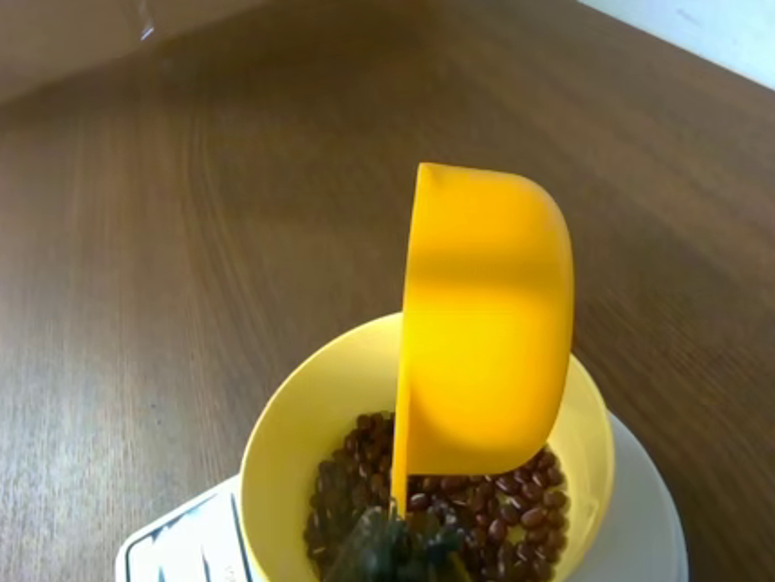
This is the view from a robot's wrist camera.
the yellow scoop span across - 29 mm
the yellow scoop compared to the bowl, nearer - the yellow scoop
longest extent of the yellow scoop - 55 mm
